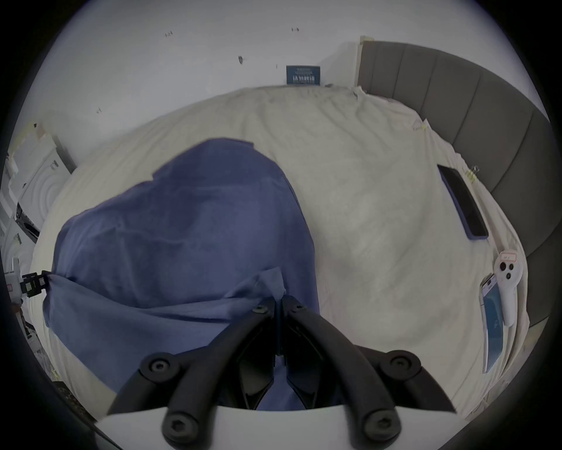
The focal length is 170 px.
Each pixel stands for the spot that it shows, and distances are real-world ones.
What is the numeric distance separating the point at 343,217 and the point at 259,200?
0.097 meters

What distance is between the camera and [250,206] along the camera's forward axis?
0.183m

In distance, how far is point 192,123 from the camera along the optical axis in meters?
0.381

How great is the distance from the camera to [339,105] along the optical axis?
377 mm

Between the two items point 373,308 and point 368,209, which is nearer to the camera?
point 373,308

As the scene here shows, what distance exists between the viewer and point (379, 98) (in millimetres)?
412

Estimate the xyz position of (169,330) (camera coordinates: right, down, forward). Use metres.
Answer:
(-0.112, 0.105, 0.120)

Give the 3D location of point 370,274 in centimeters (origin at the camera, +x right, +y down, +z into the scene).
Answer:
(8.6, 4.7, 14.2)

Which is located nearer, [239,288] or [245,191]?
[239,288]

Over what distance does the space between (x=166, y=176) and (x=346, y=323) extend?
0.294 m

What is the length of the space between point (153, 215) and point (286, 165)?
201 millimetres

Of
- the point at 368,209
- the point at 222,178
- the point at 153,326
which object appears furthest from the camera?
the point at 222,178

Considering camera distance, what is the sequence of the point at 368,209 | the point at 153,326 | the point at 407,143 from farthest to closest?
the point at 407,143 > the point at 368,209 > the point at 153,326

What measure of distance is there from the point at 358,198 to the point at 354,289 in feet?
0.364

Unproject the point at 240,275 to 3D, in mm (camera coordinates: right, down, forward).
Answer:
(-38, 46, 147)

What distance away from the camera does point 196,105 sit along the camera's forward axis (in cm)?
56.9

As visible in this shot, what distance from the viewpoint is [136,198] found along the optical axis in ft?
0.634

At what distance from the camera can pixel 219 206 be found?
0.188 metres

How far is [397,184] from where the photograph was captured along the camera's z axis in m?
0.199

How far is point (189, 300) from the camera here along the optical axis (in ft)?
0.450

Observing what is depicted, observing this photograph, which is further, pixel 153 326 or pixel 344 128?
pixel 344 128

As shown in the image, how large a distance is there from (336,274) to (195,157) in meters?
0.250

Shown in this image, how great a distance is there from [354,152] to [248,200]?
19.1cm
